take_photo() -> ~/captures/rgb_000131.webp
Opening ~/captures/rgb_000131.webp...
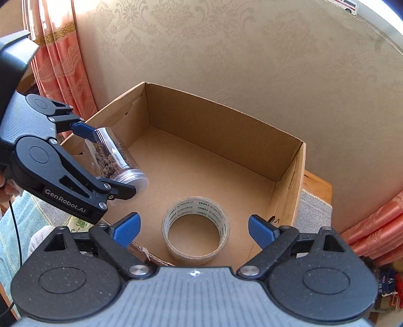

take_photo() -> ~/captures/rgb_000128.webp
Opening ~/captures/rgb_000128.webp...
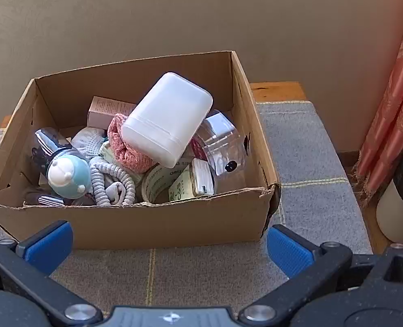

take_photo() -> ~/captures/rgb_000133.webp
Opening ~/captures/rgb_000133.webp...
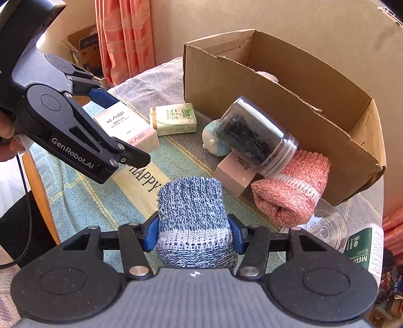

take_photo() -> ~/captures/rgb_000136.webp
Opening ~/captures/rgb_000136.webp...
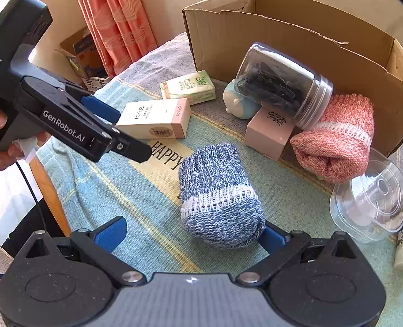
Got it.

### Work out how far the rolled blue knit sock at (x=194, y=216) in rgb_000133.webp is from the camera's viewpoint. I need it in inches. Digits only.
4.4

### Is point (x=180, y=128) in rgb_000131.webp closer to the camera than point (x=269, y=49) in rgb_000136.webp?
no

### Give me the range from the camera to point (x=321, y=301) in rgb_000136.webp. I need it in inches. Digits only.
1.5

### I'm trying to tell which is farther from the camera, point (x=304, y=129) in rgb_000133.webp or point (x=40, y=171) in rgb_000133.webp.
point (x=40, y=171) in rgb_000133.webp

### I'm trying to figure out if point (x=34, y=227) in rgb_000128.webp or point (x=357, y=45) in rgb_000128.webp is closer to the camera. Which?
point (x=34, y=227) in rgb_000128.webp

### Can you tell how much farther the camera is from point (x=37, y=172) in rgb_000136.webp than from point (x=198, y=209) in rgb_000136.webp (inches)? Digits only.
3.8

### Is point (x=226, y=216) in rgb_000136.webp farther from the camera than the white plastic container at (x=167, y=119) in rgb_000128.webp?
no

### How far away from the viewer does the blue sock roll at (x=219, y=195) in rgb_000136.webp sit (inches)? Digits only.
5.0

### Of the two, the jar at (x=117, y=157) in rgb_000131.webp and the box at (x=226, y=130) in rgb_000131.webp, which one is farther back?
box

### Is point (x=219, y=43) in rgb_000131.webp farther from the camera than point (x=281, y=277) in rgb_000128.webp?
yes

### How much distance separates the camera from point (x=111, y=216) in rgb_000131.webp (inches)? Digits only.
10.4

